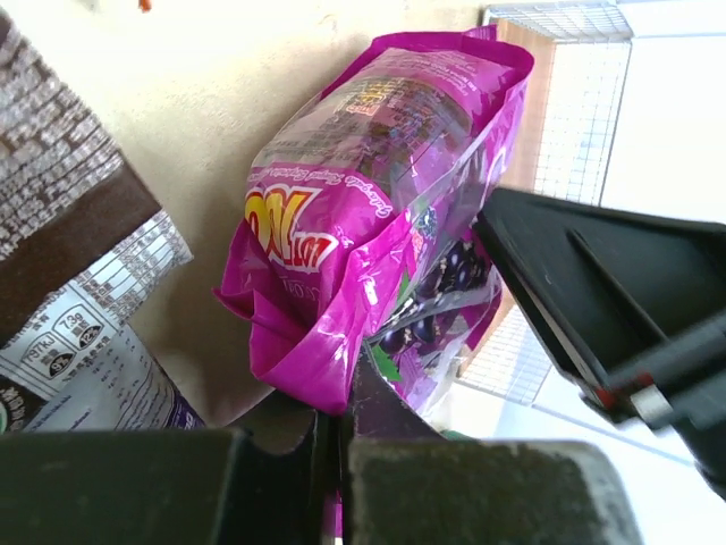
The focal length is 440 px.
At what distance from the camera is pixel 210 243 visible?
153 millimetres

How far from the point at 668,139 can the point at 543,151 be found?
0.397 feet

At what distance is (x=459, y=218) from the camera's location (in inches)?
5.70

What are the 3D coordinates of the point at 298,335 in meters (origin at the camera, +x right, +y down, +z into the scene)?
(-0.016, 0.013, 0.099)

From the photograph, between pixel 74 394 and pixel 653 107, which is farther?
pixel 653 107

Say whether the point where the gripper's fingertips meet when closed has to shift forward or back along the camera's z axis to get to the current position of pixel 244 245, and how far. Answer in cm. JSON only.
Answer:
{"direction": "back", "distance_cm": 3.8}

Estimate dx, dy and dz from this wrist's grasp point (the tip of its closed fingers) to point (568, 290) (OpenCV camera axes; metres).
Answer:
(0.078, -0.020, 0.007)

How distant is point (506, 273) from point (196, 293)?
12.5cm

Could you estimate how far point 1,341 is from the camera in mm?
74

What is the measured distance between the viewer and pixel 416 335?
0.163 metres

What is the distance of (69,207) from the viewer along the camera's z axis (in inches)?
2.99

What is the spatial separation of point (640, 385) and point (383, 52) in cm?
14.6

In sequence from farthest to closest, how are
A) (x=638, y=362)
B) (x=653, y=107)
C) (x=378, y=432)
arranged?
(x=653, y=107), (x=638, y=362), (x=378, y=432)

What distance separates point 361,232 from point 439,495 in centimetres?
7.4

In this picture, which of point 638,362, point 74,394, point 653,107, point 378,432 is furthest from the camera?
point 653,107

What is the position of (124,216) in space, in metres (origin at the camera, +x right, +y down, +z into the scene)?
(-0.048, -0.012, 0.085)

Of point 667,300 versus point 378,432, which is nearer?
point 378,432

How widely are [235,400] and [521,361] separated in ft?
1.093

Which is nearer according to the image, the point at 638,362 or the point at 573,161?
the point at 638,362

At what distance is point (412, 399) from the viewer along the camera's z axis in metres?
0.162

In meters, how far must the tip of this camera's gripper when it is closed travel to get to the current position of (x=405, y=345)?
0.023

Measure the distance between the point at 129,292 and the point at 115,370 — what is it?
0.086 feet

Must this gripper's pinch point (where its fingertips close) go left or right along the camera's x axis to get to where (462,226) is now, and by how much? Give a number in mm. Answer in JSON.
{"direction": "right", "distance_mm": 39}

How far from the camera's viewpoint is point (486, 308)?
7.98 inches

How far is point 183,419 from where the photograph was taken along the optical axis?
128 mm

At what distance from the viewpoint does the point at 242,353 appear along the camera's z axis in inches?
7.00

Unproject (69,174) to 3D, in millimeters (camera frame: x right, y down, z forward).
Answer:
(-51, -17, 75)
